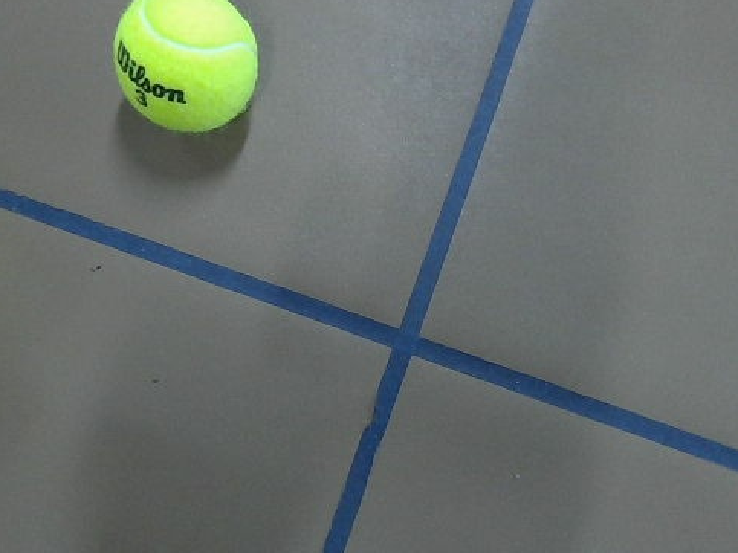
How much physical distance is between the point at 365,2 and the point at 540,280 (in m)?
0.18

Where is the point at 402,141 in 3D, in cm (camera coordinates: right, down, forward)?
(1.7, -7.1, 37.2)

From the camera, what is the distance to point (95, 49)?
0.37 meters

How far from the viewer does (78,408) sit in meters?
0.34

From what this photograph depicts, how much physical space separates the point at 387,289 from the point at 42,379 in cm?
17.7

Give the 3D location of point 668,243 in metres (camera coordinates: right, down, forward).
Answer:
(0.154, -0.017, 0.371)

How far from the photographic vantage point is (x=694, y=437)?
1.158ft

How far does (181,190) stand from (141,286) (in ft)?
0.18

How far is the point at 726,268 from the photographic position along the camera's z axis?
1.215 ft

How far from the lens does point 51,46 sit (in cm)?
37.2

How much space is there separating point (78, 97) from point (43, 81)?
0.02 m

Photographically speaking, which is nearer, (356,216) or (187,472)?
(187,472)

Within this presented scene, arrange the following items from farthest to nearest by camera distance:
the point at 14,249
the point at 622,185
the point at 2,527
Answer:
the point at 622,185 → the point at 14,249 → the point at 2,527

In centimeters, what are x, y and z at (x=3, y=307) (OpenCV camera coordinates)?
(-18.3, 1.6, 34.7)

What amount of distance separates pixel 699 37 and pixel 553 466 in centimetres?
24.4

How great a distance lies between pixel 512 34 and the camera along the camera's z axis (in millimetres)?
385

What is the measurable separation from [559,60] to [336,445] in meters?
0.23

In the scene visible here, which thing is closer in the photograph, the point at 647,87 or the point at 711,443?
the point at 711,443

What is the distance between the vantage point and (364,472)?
1.122 ft

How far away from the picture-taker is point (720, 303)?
36.7 centimetres

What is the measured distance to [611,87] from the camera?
0.38 meters

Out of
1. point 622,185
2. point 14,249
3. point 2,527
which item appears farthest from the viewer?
point 622,185
